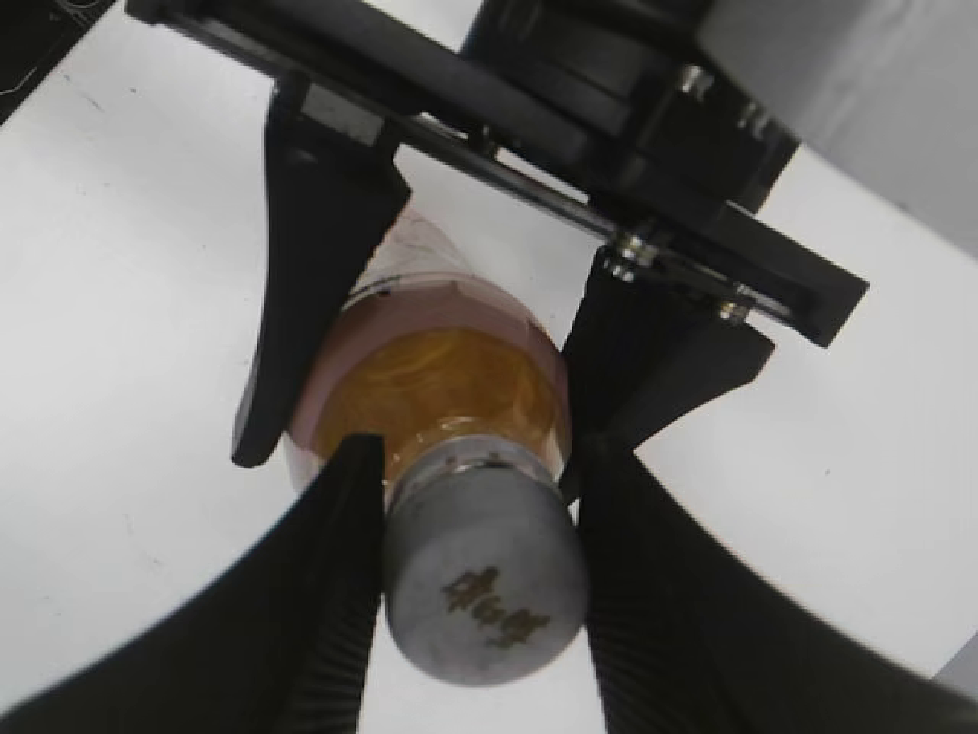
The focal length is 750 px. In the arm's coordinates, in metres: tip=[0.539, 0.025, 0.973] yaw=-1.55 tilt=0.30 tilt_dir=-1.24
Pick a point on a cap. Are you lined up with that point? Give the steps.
Cap: at (486, 581)
Where the gripper would land: (485, 496)
Offset right in the picture: about -0.005 m
Offset up in the picture: about -0.001 m
Picture right, in the arm's axes = (cos(yaw), sin(yaw)) = (cos(-1.55), sin(-1.55)) = (0.021, -1.000)
Picture up, in the arm's axes = (-sin(yaw), cos(yaw)) = (1.000, 0.021)
Move = offset right * picture right + offset up * picture up = -0.005 * (0.021, -1.000) + (-0.001) * (1.000, 0.021) = (-0.001, 0.005) m
Goal = tip + move = (0.539, 0.025) + (-0.001, 0.005) = (0.538, 0.030) m
Length of the move = sqrt((-0.001)^2 + 0.005^2) = 0.005 m
Lined up (within 0.02 m)? 0.005 < 0.02, so yes
